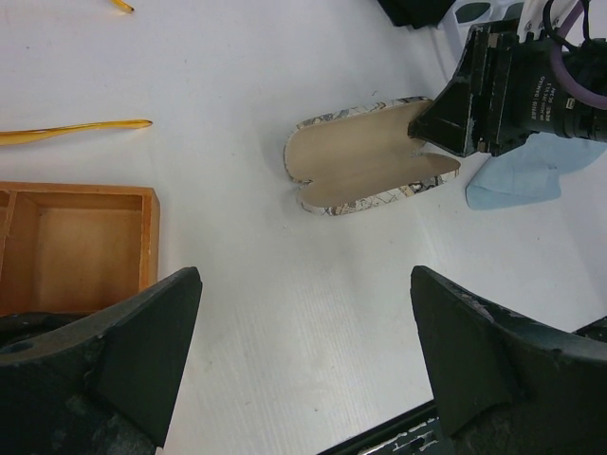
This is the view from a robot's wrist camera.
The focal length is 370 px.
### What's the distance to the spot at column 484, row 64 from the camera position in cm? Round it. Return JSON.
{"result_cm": 27}

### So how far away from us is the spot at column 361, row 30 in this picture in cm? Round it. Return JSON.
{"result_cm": 40}

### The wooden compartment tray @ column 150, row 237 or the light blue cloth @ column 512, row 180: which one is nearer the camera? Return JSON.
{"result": "wooden compartment tray"}

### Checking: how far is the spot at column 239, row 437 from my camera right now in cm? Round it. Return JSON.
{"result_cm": 29}

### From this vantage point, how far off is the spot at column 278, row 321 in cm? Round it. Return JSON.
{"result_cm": 32}

